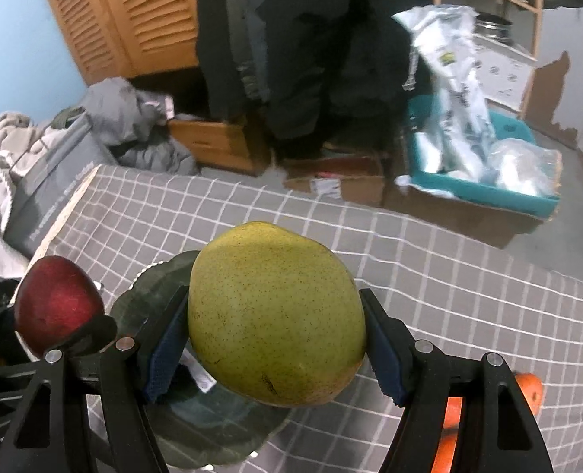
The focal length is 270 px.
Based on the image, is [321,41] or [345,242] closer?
[345,242]

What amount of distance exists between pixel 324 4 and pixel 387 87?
210 mm

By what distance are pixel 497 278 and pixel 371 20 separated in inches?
18.60

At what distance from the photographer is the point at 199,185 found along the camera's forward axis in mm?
394

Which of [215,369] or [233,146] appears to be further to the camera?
[233,146]

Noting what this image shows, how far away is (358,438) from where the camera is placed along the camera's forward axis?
0.197 meters

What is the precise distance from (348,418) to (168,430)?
194 mm

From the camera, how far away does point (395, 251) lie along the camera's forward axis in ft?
0.965

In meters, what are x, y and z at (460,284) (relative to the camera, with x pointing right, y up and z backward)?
(0.207, -0.060, -0.274)

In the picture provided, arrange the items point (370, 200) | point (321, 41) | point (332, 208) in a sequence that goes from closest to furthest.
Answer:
1. point (332, 208)
2. point (321, 41)
3. point (370, 200)

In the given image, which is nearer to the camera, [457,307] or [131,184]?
[457,307]

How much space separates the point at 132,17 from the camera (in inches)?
18.30

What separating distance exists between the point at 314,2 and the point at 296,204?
0.340 meters

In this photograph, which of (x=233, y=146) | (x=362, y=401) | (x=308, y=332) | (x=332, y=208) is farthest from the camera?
(x=233, y=146)

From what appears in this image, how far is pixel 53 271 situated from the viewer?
10.9 centimetres

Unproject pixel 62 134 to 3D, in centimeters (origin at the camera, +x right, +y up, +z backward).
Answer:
(-50.3, 22.1, -39.2)

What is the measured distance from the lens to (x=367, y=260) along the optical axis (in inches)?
11.55

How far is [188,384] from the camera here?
0.252 metres

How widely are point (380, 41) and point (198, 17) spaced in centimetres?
38.7

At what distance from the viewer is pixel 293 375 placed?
7.6cm

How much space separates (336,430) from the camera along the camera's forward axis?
200 mm

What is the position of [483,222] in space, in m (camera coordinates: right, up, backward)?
(0.392, 0.023, -0.438)

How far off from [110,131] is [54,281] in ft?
2.378
